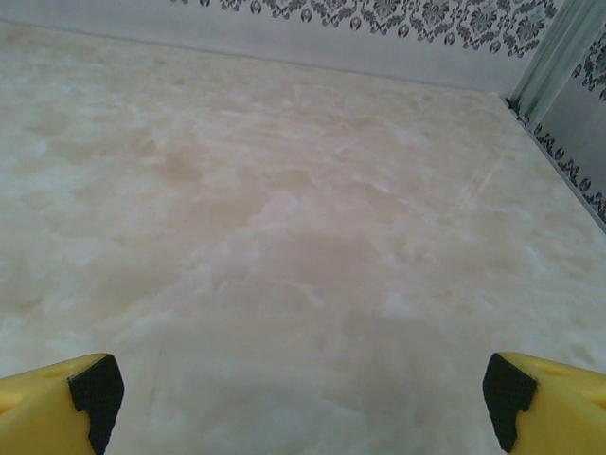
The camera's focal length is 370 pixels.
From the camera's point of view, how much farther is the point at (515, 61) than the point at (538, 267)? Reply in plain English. Just about 21.7 cm.
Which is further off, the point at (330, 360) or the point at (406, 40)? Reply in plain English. The point at (406, 40).
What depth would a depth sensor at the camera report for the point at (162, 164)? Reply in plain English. Depth: 27.5 cm.
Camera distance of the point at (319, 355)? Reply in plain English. The depth is 18.9 cm.
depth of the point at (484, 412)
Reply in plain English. About 18.0 cm from the camera.
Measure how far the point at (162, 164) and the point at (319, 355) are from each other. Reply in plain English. Best guess: 18.1 cm.
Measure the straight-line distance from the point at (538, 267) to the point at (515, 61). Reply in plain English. About 34.5 cm.
